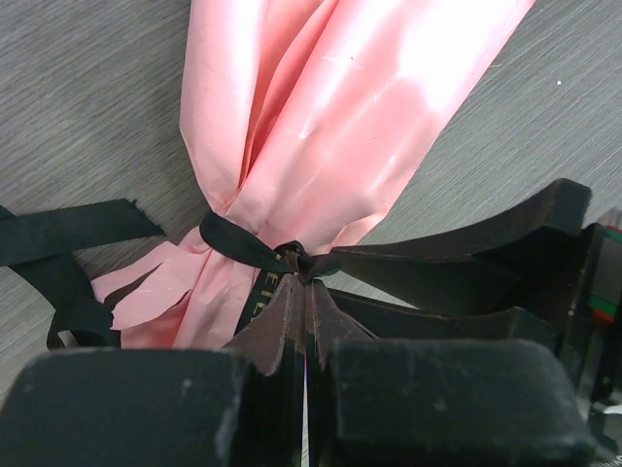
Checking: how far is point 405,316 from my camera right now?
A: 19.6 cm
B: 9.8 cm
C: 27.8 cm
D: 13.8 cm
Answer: D
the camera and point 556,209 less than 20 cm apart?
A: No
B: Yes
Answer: B
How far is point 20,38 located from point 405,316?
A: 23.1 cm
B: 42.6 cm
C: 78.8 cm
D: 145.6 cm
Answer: A
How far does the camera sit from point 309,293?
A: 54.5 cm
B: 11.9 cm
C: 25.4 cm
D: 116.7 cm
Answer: B
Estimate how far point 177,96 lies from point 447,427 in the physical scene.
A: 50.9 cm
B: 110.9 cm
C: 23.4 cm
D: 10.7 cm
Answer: C
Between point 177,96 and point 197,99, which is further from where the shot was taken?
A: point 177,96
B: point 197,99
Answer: A
